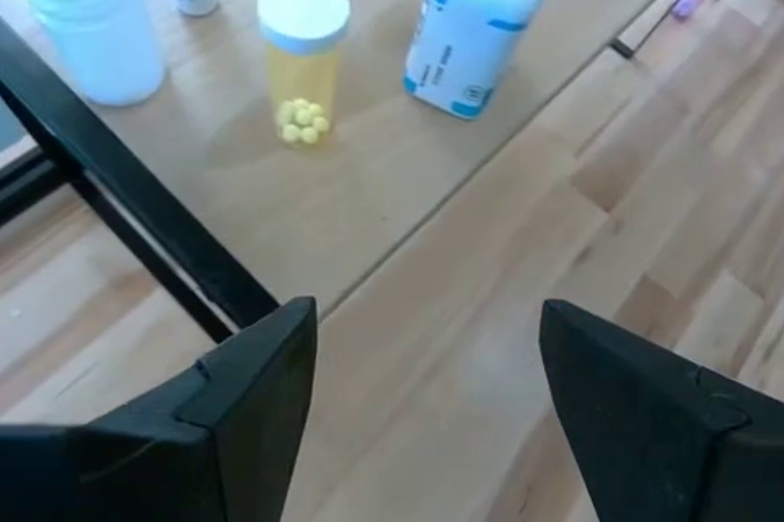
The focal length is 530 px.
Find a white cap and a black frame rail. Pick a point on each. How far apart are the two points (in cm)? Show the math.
White cap: at (302, 0), depth ~ 15.3 cm
Black frame rail: at (82, 155), depth ~ 15.7 cm
Gap in the image plane ~ 8.0 cm
Depth gap = 15.7 - 15.3 = 0.4 cm
Distance = sqrt(gap in the image plane**2 + depth gap**2) = sqrt(8.0**2 + 0.4**2) = 8.0 cm
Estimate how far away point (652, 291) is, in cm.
36.8
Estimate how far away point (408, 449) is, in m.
0.303
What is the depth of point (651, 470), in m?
0.070
